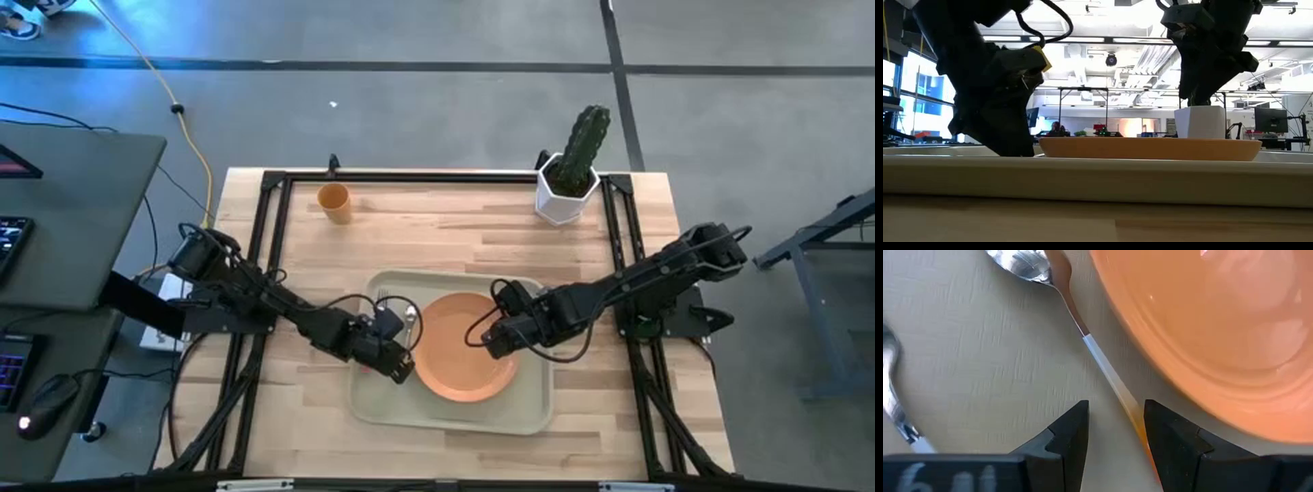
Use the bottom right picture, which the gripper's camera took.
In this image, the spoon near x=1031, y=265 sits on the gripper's left.
